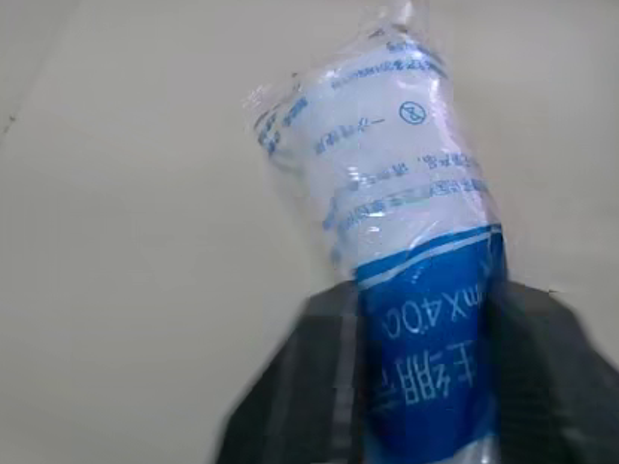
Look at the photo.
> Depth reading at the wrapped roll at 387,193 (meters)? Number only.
0.098
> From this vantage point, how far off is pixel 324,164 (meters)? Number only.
0.105
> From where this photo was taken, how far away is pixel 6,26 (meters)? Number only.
0.146
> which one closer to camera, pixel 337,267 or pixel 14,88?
pixel 337,267
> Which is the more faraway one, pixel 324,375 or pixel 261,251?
pixel 261,251
